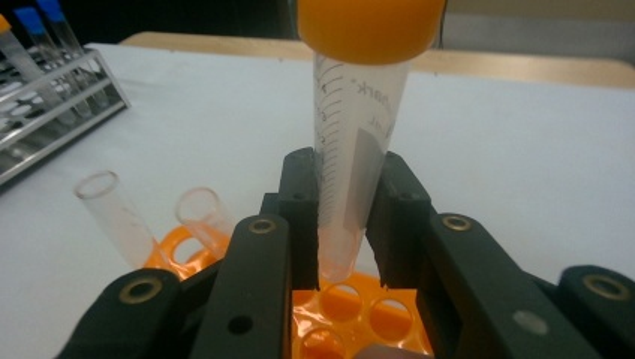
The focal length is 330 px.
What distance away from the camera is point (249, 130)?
0.334 metres

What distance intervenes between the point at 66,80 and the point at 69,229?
172 millimetres

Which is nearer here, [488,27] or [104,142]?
[104,142]

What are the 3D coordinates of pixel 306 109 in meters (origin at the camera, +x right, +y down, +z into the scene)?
(-0.011, -0.074, 0.346)

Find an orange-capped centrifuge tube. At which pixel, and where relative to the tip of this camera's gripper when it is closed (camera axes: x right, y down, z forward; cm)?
(352,148), offset (-0.1, -1.3, -4.3)

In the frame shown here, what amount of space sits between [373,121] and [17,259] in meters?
0.317

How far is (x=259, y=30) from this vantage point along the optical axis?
1.464 m

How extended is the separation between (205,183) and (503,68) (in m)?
0.368

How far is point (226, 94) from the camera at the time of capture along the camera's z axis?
392mm

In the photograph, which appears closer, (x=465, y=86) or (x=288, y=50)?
(x=465, y=86)

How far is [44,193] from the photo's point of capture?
0.303 metres

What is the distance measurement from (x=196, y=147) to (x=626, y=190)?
0.351 meters

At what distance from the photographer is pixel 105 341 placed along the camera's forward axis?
0.158ft

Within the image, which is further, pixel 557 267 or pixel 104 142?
pixel 104 142

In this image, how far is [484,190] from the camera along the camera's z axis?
0.239 metres

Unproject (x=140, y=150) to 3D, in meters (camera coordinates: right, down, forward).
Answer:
(-0.182, -0.030, 0.333)

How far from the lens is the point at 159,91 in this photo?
1.372 ft

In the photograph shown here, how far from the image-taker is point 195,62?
1.542 ft
